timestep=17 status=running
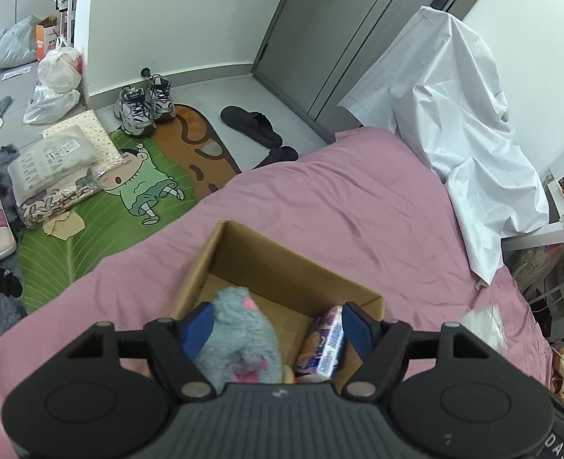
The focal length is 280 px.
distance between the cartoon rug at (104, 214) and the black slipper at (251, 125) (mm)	668
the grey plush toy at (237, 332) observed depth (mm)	191
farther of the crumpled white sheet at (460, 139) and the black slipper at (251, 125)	black slipper
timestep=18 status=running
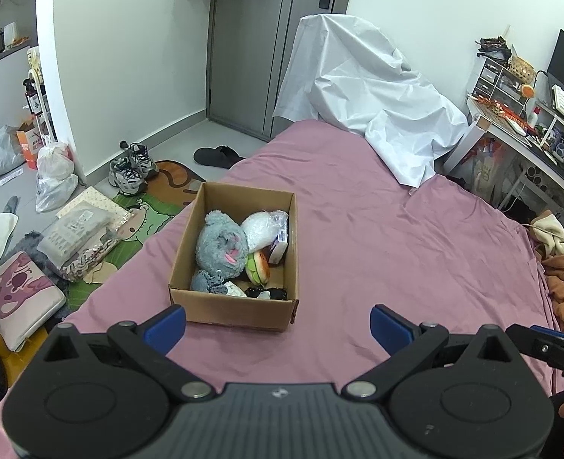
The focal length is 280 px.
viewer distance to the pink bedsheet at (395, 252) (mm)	507
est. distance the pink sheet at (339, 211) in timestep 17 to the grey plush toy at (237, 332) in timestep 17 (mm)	255
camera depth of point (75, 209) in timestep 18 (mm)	1014
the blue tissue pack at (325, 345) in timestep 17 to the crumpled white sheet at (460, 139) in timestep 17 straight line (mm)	688
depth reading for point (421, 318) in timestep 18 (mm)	414
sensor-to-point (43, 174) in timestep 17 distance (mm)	612
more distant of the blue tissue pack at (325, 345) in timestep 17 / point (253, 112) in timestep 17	point (253, 112) in timestep 17
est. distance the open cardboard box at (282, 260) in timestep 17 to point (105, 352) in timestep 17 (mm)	175
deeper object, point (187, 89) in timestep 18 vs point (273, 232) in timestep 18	point (187, 89) in timestep 18
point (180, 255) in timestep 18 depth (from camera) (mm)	349
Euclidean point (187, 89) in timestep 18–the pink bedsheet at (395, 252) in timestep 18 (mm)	1528
